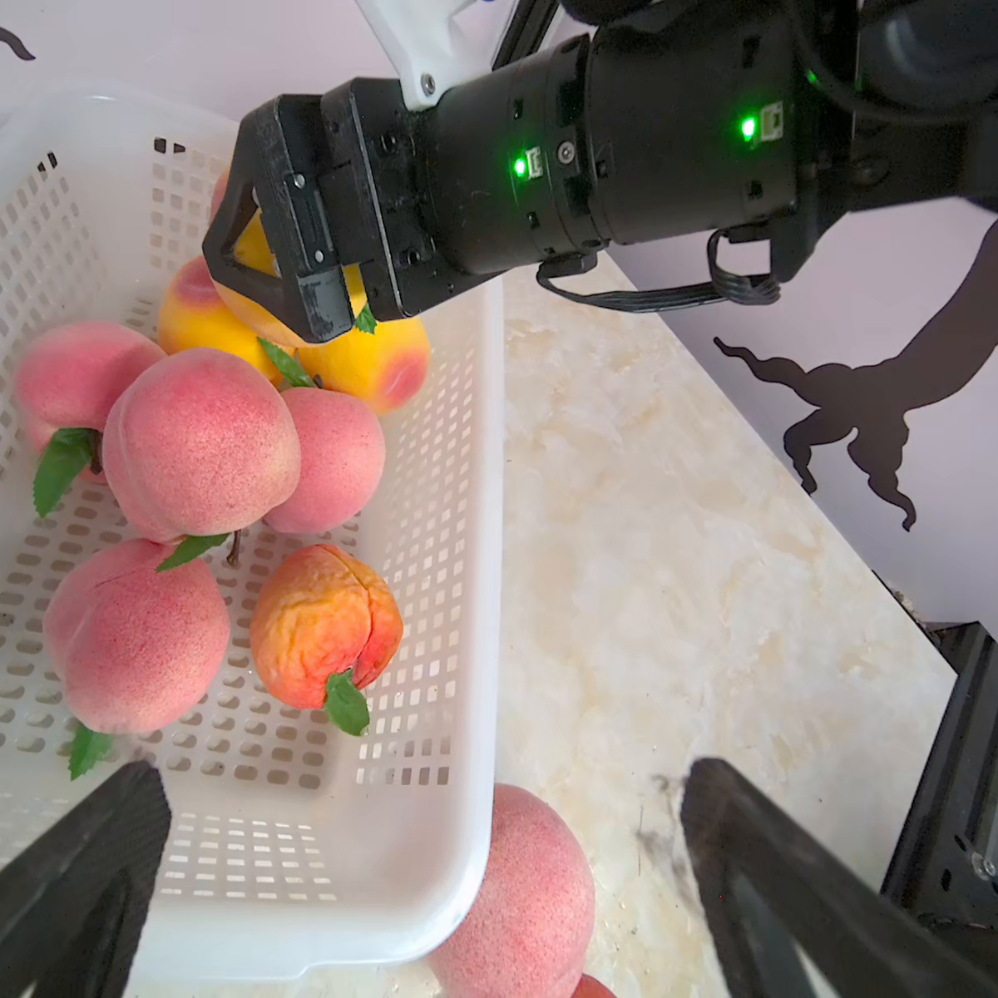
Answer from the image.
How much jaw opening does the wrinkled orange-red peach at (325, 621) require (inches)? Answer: 2.7 in
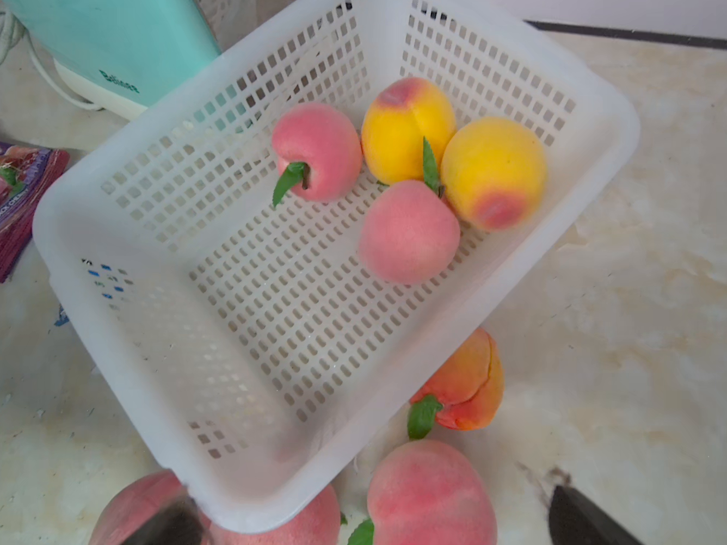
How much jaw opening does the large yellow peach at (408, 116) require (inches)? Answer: 2.8 in
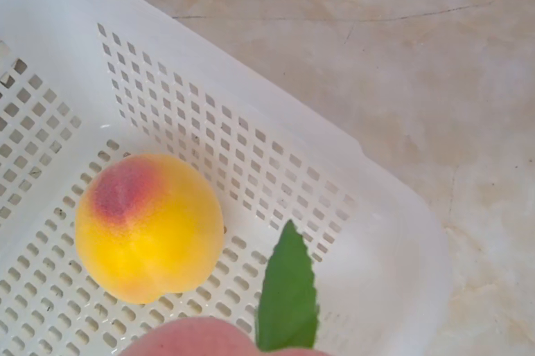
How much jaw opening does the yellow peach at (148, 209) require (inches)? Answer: 3.1 in
